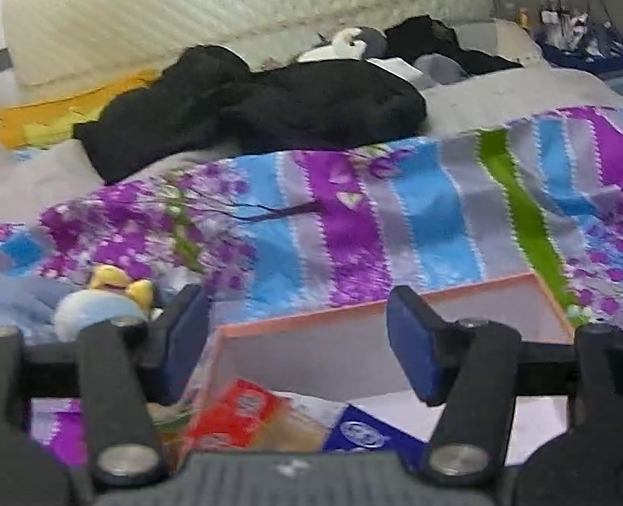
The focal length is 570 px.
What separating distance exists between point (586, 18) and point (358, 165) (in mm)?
1537

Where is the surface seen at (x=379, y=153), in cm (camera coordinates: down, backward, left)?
(-14.4, -80.8, -9.9)

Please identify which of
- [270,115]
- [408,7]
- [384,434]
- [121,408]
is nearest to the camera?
[121,408]

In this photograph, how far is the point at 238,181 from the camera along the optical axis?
2.698 ft

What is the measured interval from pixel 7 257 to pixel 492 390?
892mm

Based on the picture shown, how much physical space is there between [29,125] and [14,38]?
438mm

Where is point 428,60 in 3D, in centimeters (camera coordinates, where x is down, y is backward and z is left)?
(-47.4, -133.1, -29.5)

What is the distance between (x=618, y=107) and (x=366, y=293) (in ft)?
2.046

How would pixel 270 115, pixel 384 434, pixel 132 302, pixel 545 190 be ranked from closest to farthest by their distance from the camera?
pixel 384 434, pixel 132 302, pixel 545 190, pixel 270 115

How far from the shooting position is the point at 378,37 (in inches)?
60.46

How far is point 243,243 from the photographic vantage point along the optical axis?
2.498ft

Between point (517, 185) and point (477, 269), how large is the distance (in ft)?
0.446

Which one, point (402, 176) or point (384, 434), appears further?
point (402, 176)

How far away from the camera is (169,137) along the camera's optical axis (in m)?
1.009

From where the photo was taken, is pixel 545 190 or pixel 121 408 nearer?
pixel 121 408

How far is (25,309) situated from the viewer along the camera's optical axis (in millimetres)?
698

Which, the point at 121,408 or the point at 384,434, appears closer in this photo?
the point at 121,408

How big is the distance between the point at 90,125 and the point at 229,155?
37.4 cm

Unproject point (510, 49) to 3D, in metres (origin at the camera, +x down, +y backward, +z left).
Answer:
(-0.569, -1.475, -0.578)

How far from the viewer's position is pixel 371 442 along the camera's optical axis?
0.447 meters

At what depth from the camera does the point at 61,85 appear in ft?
6.308

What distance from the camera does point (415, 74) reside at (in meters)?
1.249

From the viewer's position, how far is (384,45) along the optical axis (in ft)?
4.961
